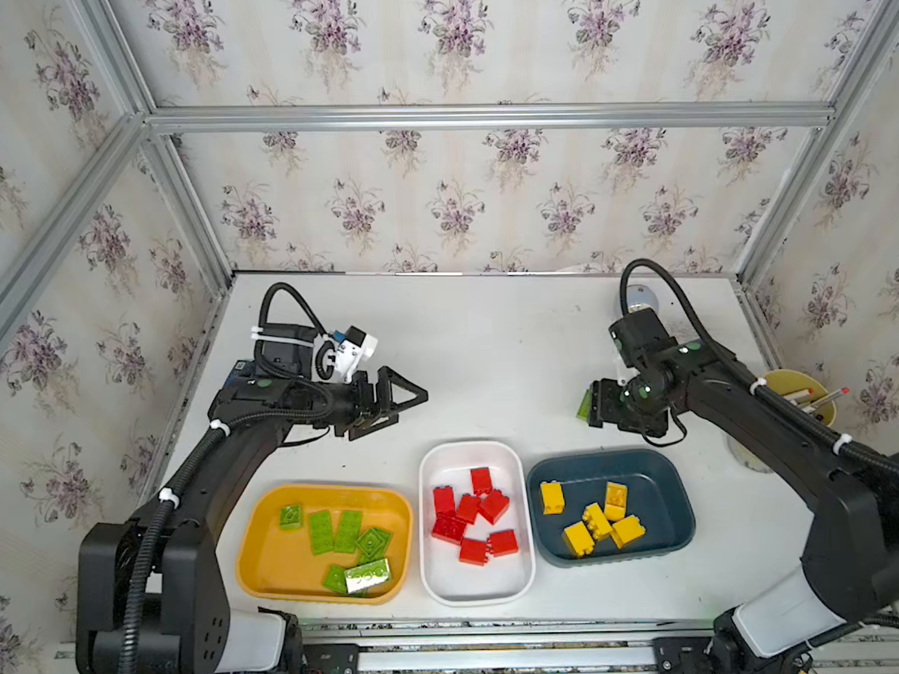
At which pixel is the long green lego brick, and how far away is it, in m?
(321, 523), 0.866 m
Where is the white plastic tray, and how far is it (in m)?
(477, 495), 0.899 m
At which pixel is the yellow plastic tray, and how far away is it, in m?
(276, 562), 0.833 m
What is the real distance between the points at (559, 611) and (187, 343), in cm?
87.4
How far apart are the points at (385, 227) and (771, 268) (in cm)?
85.8
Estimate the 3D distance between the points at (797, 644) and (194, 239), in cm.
119.1
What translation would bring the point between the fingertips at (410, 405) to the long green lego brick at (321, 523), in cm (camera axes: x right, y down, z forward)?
-14.5, 19.2, 5.9
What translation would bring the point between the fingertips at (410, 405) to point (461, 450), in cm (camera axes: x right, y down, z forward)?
7.2, 8.6, 9.7
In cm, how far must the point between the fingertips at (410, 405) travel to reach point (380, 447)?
20.4
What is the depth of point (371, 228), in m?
1.215
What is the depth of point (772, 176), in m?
1.109
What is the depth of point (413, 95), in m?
1.016
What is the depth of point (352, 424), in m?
0.727
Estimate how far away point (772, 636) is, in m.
0.603
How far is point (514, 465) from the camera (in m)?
0.886
